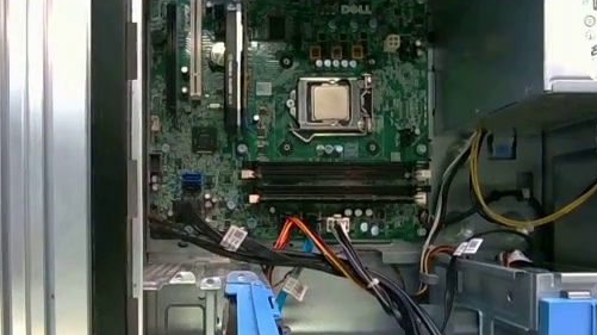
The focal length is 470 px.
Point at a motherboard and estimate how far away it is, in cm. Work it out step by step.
Location: (288, 69)
Edges: (149, 91), (428, 91)
Apparent span = 428 − 149 = 279 px
Actual span ≈ 24.5 cm
Distance from the camera = focal length × actual span / apparent span = 470 × 24.5 / 279 = 41.3 cm
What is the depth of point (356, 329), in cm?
43.1
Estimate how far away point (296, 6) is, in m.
0.41
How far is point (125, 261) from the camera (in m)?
0.26
